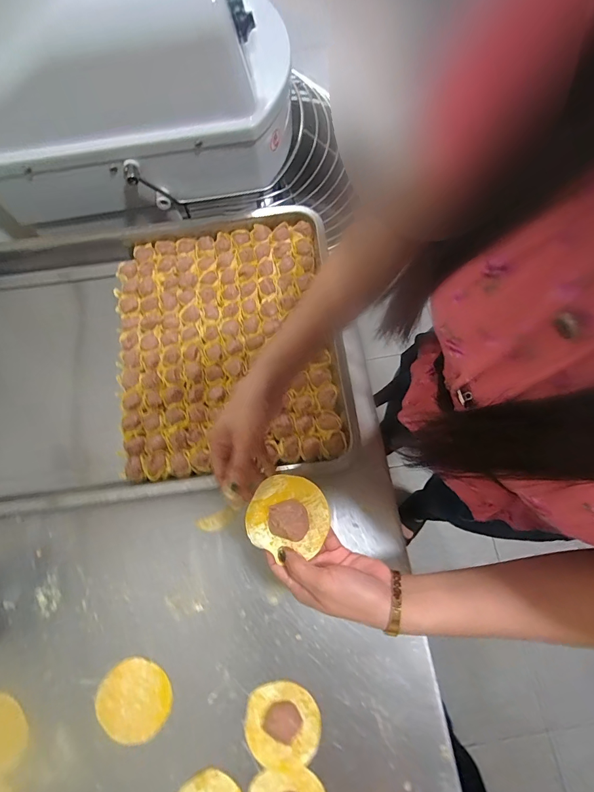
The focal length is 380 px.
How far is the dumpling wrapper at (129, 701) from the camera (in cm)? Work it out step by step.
Opposite edges: (133, 657), (133, 746)
Real size: about 10.4 cm
Size in the image = 746 - 657 = 89 px
Distance = focal length * real size / size in the image = 380 * 10.4 / 89 = 44.4 cm
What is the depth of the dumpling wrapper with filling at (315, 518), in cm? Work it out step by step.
Opposite edges: (277, 474), (277, 563)
Real size: about 8.5 cm
Size in the image = 563 - 474 = 89 px
Distance = focal length * real size / size in the image = 380 * 8.5 / 89 = 36.3 cm
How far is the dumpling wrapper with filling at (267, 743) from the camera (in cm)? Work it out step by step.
Opposite edges: (283, 680), (283, 766)
Real size: about 9.5 cm
Size in the image = 766 - 680 = 86 px
Distance = focal length * real size / size in the image = 380 * 9.5 / 86 = 42.0 cm
